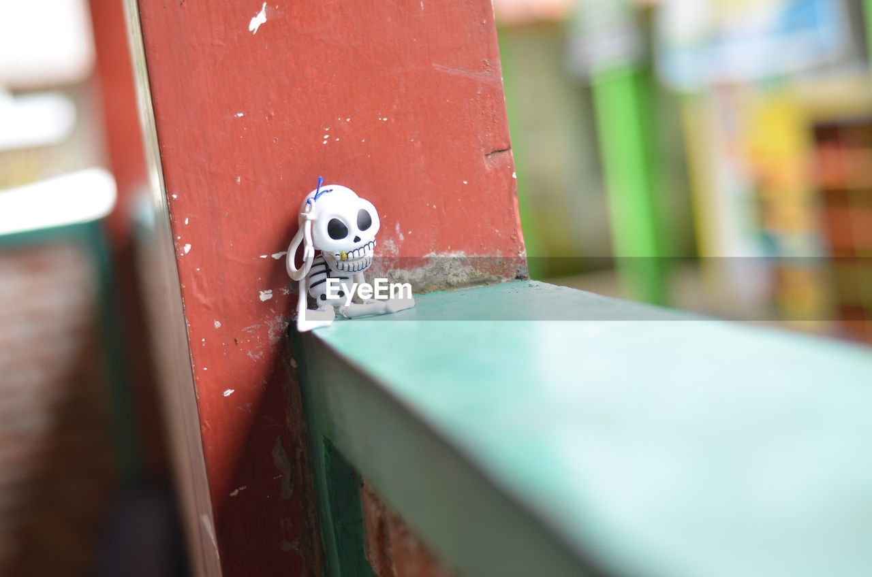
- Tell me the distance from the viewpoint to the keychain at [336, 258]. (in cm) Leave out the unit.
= 45.9
